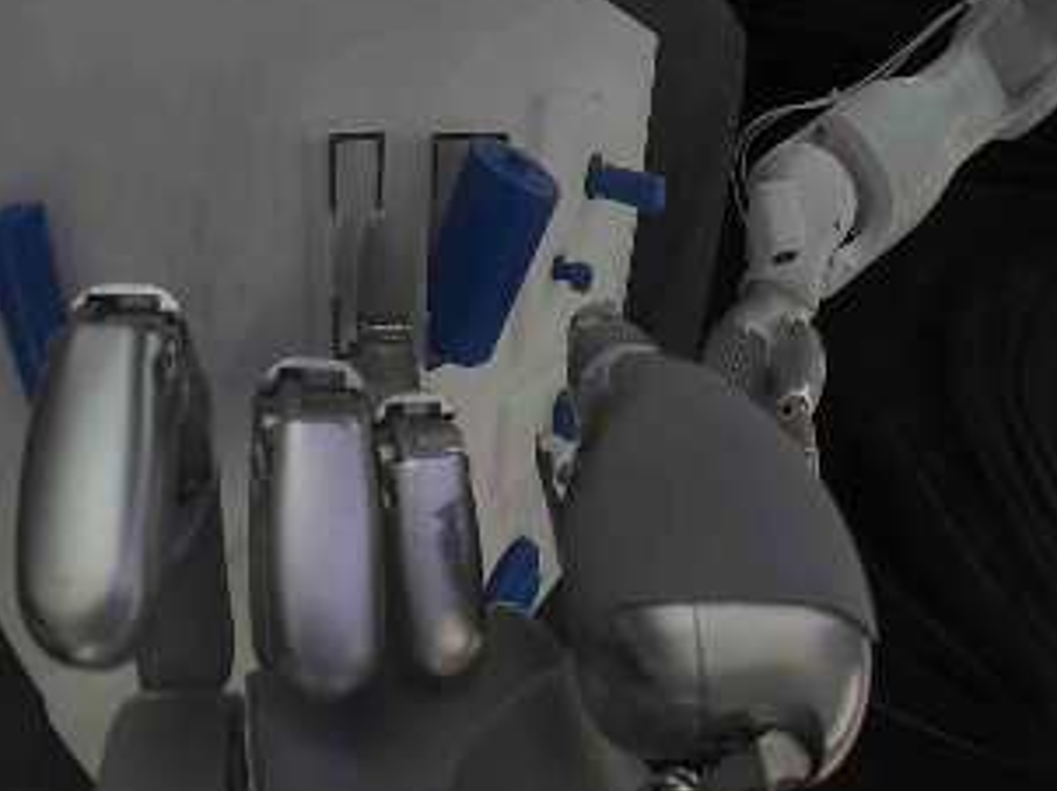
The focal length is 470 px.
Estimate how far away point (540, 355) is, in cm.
26.1
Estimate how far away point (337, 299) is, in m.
0.14
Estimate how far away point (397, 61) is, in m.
0.14
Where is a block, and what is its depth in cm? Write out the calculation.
Pixel: (481, 243)
Endpoints: (435, 238), (526, 274)
Span in the image = sqrt((526 - 435)**2 + (274 - 238)**2) = 98 px
Actual span ~ 3.1 cm
Distance from the camera = focal length * actual span / span in the image = 470 * 3.1 / 98 = 14.9 cm
